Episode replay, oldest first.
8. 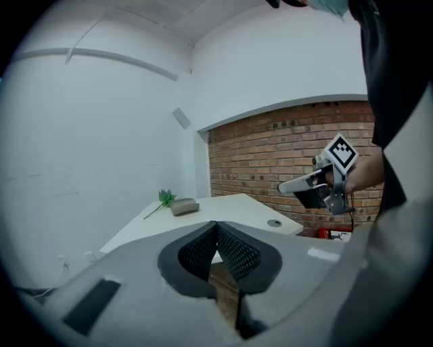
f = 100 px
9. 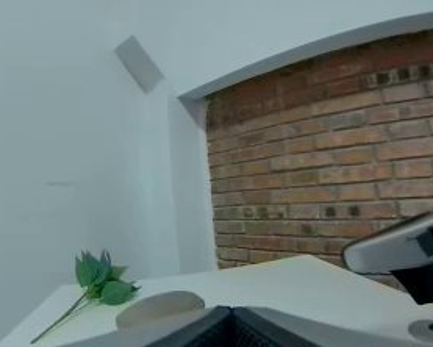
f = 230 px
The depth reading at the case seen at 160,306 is 37.3cm.
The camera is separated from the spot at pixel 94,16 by 84.6cm.
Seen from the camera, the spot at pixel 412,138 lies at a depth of 56.8cm.
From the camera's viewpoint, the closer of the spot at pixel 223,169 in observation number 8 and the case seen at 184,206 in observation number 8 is the case seen at 184,206 in observation number 8.
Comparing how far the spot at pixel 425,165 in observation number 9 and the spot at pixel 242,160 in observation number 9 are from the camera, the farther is the spot at pixel 242,160 in observation number 9.
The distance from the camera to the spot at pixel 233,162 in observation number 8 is 96.4cm.
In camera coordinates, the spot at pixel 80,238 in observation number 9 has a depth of 72.7cm.
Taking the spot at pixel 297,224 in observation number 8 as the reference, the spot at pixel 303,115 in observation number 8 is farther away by 20.6cm.
